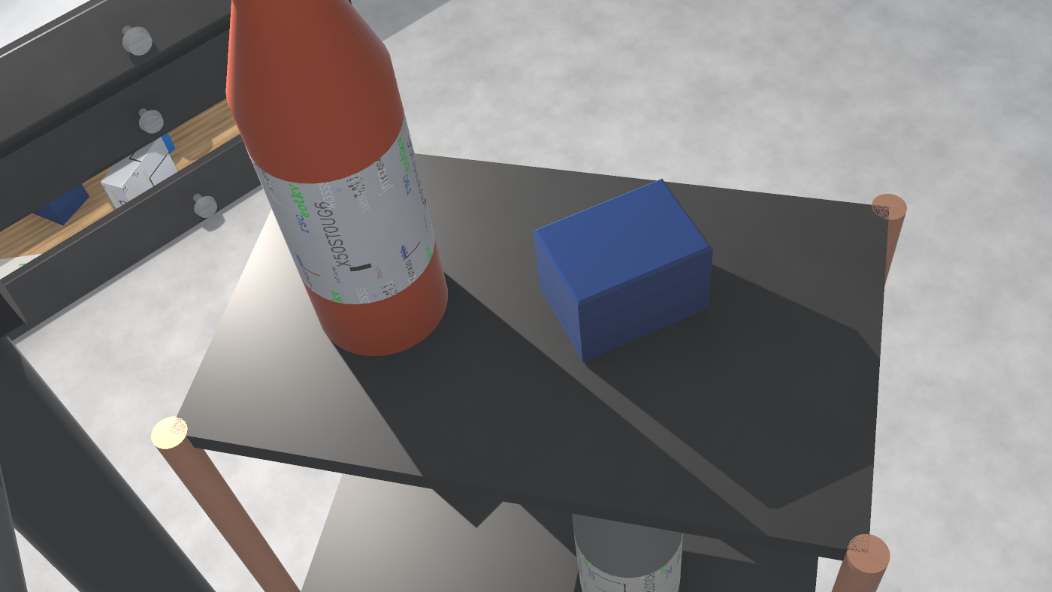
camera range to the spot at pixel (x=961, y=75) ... 5 ft
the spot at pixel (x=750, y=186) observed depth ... 5 ft
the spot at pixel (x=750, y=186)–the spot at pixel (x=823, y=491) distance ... 3 ft
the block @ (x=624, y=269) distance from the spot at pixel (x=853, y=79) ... 4 ft
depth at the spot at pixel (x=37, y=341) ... 4 ft
